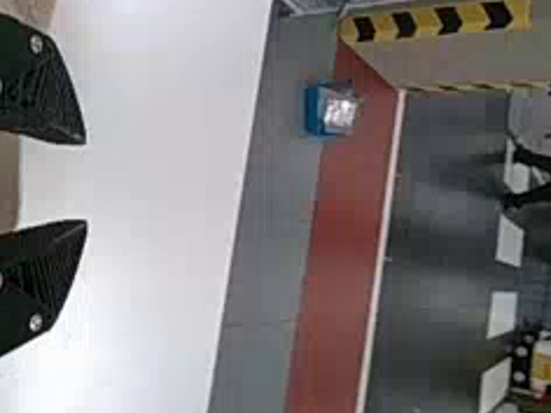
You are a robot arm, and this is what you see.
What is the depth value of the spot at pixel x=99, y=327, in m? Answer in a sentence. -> It's roughly 0.38 metres from the lens.
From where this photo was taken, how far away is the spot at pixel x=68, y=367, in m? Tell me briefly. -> Close to 0.36 metres.
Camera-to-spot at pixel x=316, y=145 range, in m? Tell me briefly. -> Roughly 2.28 metres from the viewpoint.
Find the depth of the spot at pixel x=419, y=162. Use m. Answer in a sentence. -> That's 3.52 metres.
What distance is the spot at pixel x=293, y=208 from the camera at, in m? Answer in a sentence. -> Its depth is about 2.16 metres.
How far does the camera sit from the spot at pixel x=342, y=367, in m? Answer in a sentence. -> Its depth is about 2.72 metres.
